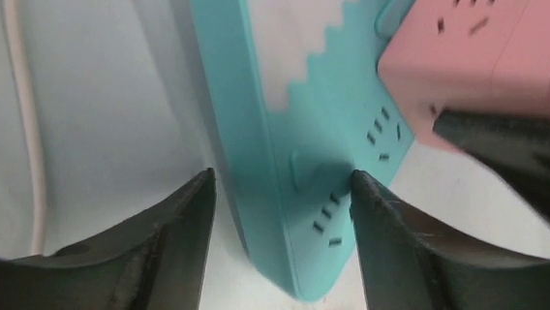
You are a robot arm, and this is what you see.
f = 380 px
Which side border of the image, left or right, has more space between it and the pink square plug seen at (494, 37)? left
If only the gripper can be moved, which way, left or right, should it go in the camera image to line up with the pink square plug? right
